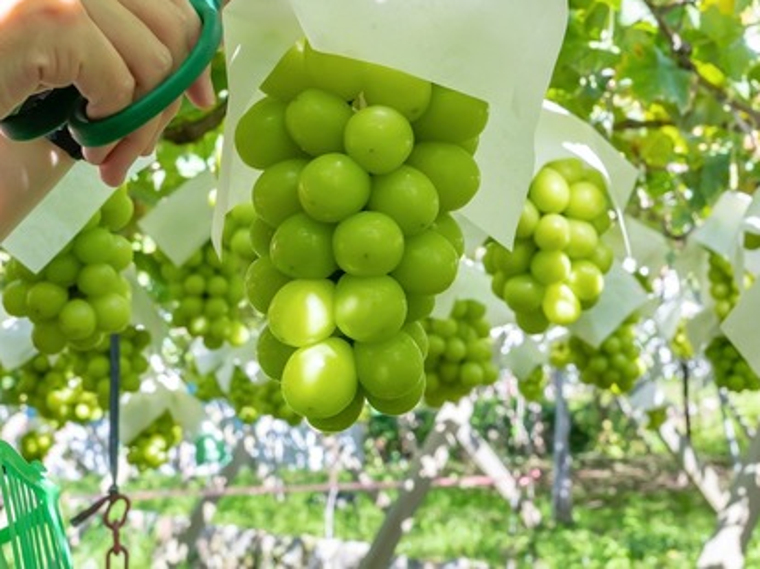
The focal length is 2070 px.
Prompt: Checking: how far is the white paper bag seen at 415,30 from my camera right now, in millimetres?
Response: Somewhere near 964 mm.

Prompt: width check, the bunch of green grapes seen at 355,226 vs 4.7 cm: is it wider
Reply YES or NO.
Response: YES

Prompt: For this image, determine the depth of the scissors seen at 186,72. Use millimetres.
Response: Somewhere near 909 mm.

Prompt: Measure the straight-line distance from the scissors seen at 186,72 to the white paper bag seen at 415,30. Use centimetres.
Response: About 12.3 cm.

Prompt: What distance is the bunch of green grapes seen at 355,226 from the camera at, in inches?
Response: Maybe 38.6 in.

